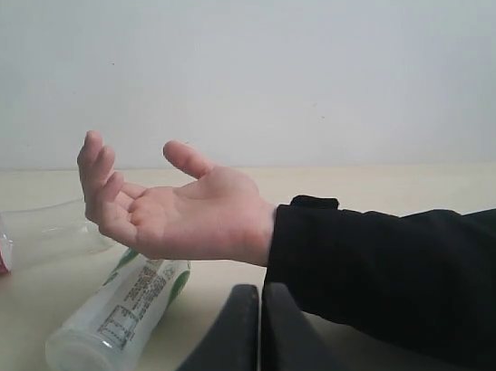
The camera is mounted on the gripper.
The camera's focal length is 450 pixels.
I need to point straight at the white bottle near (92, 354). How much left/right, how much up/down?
left 4.4 in / down 5.4 in
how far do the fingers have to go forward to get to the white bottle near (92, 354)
about 5.8 in
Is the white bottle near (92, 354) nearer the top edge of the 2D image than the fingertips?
no
